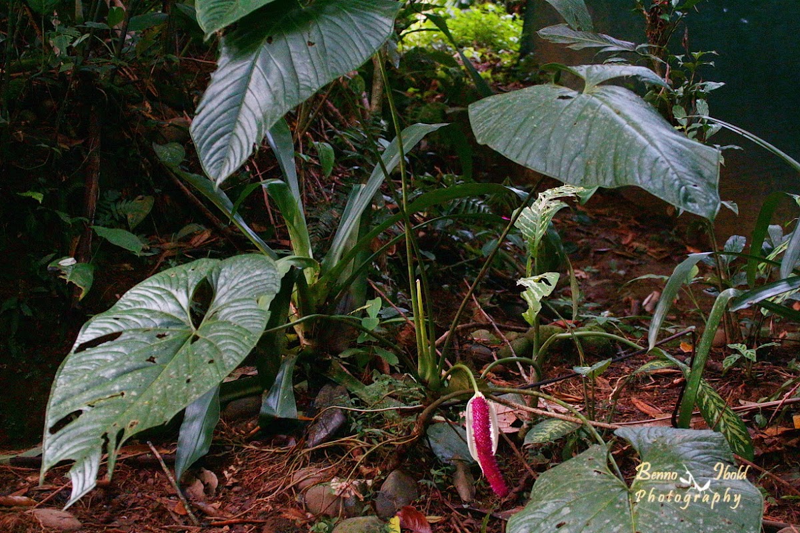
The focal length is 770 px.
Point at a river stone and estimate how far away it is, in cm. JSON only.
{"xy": [57, 519], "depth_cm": 120.6}
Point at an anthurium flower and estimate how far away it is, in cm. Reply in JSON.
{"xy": [485, 440], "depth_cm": 110.6}
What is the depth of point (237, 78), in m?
1.018
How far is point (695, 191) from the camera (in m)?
0.844
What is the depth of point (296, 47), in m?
1.046
